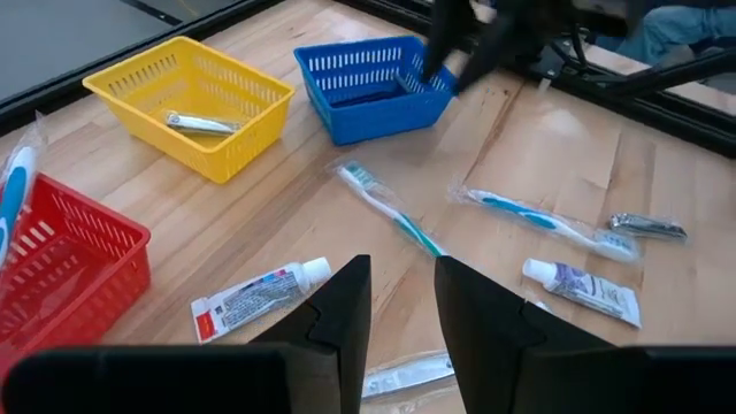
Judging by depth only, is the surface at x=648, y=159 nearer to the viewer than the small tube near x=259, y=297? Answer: No
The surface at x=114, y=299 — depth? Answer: It's about 9.5 inches away.
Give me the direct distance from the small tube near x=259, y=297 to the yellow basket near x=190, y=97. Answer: Around 10.4 inches.
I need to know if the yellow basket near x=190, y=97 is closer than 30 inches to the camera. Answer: Yes
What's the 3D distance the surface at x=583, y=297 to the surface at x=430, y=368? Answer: Close to 5.8 inches.
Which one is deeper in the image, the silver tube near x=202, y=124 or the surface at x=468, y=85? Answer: The silver tube near x=202, y=124 is deeper.
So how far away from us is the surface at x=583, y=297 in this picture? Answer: That's 12.0 inches.
